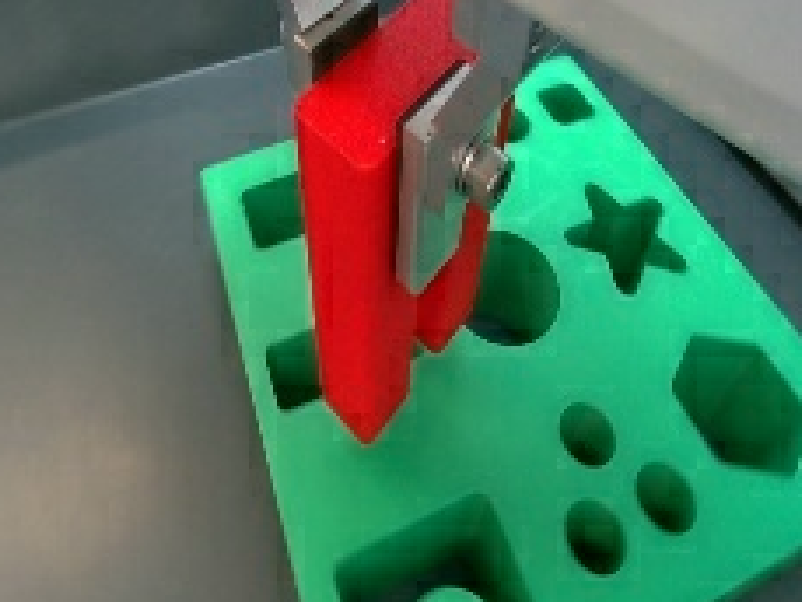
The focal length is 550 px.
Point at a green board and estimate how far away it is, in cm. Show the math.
Location: (611, 449)
Endpoints: (275, 482), (787, 324)
Span in pixels = √((787 − 275)² + (482 − 324)²) = 536 px
True span ≈ 22.5 cm
Distance = focal length × true span ÷ span in pixels = 550 × 22.5 ÷ 536 = 23.1 cm
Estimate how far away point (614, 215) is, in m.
0.276
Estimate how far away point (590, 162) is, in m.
0.286
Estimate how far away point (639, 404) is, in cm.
21.9
